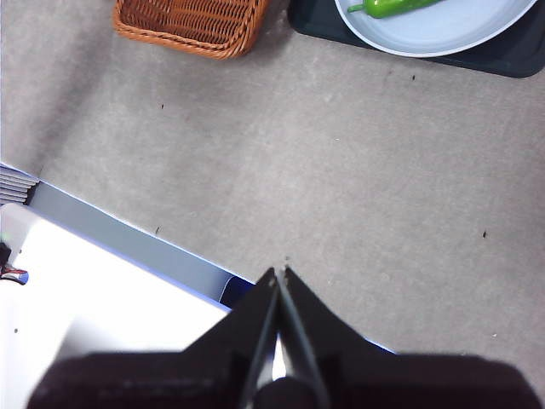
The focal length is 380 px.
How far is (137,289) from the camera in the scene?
1.564 feet

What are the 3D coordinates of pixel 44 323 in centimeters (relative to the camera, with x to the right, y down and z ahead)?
(-31.3, 16.0, 51.5)

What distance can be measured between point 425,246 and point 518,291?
8.1 centimetres

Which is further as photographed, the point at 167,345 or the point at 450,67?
the point at 167,345

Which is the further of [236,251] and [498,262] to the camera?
[236,251]

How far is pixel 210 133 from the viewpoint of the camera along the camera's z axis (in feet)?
1.496

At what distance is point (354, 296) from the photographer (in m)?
0.369

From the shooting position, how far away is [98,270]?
0.502 m

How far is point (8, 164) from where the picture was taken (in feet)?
1.855

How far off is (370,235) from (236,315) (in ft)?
0.972

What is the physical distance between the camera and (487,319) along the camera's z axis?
0.329m

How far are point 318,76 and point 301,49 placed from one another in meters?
0.040

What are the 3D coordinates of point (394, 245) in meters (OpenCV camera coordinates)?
(0.109, 0.040, 0.365)

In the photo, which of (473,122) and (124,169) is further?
(124,169)

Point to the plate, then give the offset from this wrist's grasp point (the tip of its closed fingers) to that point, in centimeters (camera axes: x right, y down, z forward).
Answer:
[443, 29], offset (15.9, -20.0, 25.4)

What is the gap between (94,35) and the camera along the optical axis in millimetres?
549

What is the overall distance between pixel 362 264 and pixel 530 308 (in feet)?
0.461

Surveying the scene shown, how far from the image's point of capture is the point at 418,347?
34.3 centimetres
